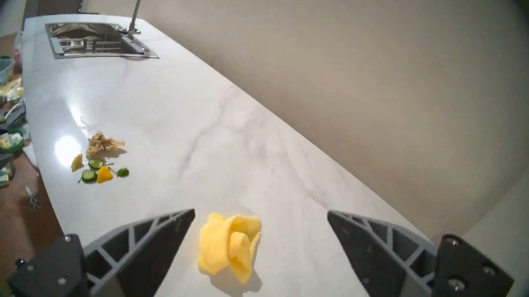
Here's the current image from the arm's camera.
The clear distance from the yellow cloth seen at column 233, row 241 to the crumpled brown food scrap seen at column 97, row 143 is 247 millimeters.
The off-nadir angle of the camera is 60 deg.
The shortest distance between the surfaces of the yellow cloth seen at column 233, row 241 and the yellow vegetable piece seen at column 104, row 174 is 197 millimeters.
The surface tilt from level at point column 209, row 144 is 0 deg.
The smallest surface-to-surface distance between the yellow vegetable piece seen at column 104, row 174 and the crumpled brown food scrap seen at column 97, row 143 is 44 millimeters.
